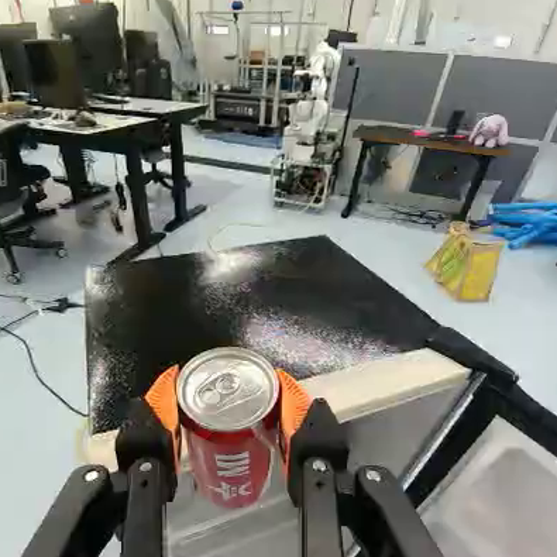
**need width of the yellow bag located at [463, 265]
(in inches) Return JSON.**
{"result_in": 14.9}

**Depth-wise, the yellow bag located at [463, 265] or the can located at [227, 387]: which comes first? Return JSON.**
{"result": "can"}

